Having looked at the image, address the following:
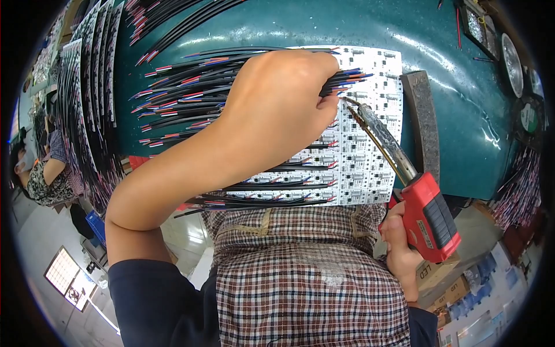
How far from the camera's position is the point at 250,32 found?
0.152 m

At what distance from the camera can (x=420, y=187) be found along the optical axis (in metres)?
0.111

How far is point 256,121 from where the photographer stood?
11.1cm

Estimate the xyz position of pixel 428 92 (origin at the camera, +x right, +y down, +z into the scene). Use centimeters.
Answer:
(16.7, -9.0, 13.6)

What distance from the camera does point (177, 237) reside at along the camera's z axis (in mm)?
1689

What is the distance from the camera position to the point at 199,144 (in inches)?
4.92

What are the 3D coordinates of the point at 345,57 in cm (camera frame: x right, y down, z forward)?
(6.8, -12.3, 15.4)

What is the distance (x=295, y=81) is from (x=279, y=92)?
0.012 meters

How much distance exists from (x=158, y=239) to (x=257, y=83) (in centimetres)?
22.1

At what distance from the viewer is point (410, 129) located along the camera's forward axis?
17.7 cm

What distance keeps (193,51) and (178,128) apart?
10.9cm

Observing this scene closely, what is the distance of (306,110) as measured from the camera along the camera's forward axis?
110 mm

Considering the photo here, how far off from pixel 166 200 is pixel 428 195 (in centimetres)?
21.9

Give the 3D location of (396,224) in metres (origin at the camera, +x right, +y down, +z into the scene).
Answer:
(0.121, 0.056, 0.154)

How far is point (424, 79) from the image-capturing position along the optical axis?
13.0 centimetres

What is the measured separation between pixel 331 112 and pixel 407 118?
11.5cm

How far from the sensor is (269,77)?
102mm
